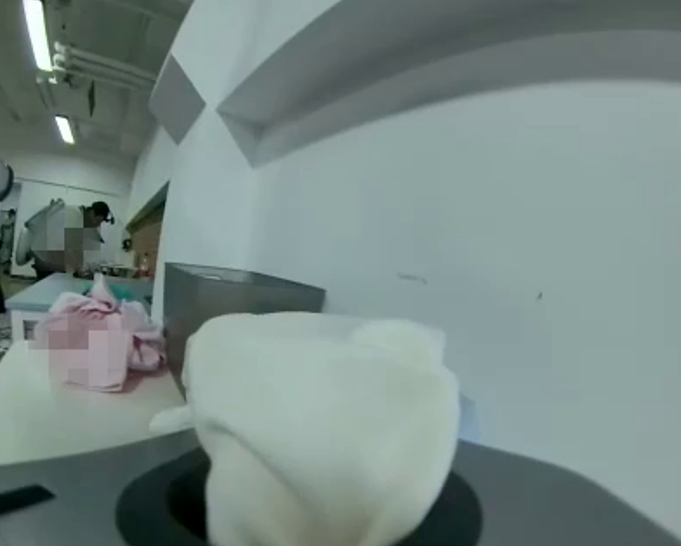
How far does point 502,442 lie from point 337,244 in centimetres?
40.6

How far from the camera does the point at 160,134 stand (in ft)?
6.166

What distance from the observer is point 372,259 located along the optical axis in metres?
0.443

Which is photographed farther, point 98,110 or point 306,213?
point 98,110

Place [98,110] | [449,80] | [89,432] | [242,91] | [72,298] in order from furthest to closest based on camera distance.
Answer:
[98,110] > [242,91] > [72,298] > [449,80] > [89,432]

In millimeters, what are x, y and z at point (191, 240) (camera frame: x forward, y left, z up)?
(662, 415, 96)

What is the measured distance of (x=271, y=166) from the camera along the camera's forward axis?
0.699m

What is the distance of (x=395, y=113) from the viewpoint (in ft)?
1.437

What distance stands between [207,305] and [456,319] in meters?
0.339

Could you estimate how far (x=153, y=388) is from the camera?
385 millimetres

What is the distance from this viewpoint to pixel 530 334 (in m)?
0.276

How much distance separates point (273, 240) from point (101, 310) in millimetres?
441

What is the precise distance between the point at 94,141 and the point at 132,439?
6.337m

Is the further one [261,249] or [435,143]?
[261,249]

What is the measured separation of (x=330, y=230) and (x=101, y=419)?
514 millimetres

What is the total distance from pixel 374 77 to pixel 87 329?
2.571 feet

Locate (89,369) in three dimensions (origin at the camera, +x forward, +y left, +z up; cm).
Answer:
(32.0, 44.1, -16.9)

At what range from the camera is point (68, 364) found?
311 mm

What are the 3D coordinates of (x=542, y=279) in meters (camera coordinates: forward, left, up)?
(0.275, -0.237, -0.004)

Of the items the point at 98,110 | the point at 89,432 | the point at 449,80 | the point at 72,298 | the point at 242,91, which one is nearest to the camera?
the point at 89,432

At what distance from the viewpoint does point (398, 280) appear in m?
0.405

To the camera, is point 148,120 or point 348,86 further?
point 148,120

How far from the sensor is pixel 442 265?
14.27 inches
